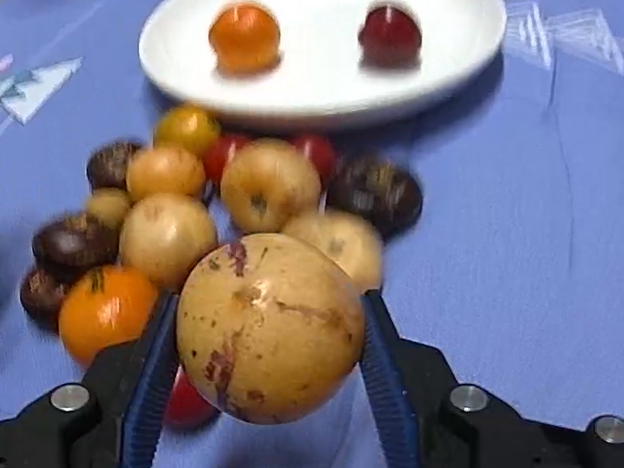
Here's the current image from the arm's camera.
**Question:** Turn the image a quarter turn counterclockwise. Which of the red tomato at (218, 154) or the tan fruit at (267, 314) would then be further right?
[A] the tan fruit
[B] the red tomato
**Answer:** [A] the tan fruit

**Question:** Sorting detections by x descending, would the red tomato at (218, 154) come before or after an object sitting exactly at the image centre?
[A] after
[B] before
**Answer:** [A] after

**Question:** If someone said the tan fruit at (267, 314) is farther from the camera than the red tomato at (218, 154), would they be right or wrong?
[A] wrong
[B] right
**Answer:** [A] wrong

